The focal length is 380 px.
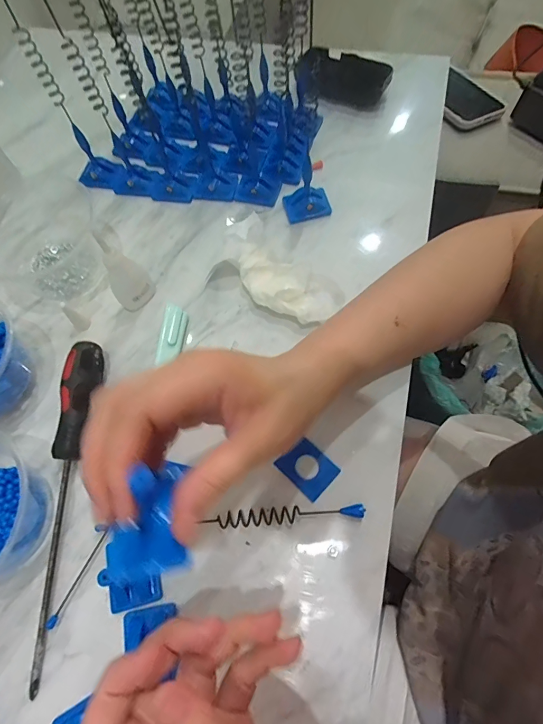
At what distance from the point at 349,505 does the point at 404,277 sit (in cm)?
17.0

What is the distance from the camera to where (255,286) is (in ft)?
1.108

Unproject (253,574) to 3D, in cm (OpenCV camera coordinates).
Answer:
(-1.3, 14.8, 26.6)

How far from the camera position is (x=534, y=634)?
24.5cm

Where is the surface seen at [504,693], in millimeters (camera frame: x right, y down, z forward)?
(159, 225, 260)

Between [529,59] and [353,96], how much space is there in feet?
1.801

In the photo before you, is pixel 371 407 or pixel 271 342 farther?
pixel 271 342

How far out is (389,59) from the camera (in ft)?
1.416

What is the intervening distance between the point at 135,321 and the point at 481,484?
38.8 centimetres

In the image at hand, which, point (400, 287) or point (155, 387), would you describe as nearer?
point (155, 387)

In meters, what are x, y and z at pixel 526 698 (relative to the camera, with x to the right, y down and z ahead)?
(0.157, 0.207, 0.235)

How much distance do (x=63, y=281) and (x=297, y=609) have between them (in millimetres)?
346

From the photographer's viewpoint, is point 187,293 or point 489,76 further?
point 489,76

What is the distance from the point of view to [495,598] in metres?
0.303

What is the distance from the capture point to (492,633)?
29.4cm

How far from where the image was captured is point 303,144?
0.412 meters

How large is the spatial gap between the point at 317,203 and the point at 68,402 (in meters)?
0.287

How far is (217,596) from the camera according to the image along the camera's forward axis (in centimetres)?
25.9

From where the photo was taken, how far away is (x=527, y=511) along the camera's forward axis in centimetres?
34.9

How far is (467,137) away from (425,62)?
114mm

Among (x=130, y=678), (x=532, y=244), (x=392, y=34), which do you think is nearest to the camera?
(x=130, y=678)

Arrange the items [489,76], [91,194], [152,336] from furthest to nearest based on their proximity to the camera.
[489,76]
[91,194]
[152,336]

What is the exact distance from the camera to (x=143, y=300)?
0.355 meters
